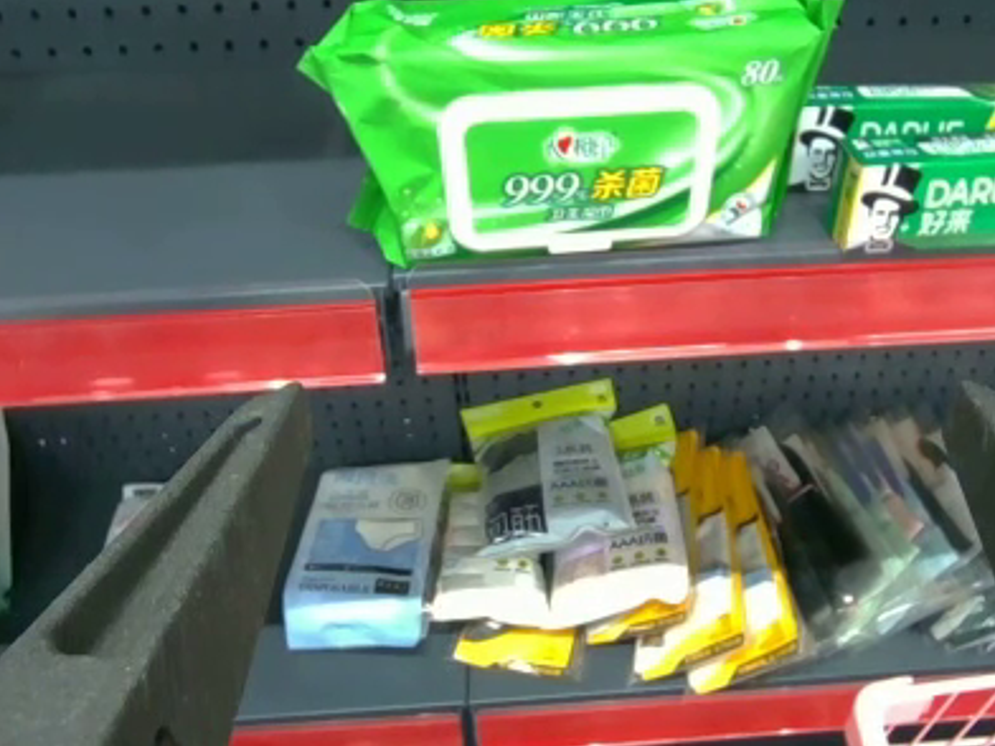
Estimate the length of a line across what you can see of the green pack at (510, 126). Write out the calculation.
Actual size: about 18.2 cm
Endpoints: (352, 135), (798, 110)
Size in the image = sqrt((798 - 352)^2 + (135 - 110)^2) = 447 px
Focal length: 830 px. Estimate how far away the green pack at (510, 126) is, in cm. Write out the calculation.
Distance = focal length * actual size / size in the image = 830 * 18.2 / 447 = 33.8 cm
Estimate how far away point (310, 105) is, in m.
0.528
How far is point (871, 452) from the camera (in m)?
0.768
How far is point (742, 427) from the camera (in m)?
0.825
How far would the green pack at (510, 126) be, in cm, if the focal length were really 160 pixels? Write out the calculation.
Distance = focal length * actual size / size in the image = 160 * 18.2 / 447 = 6.5 cm
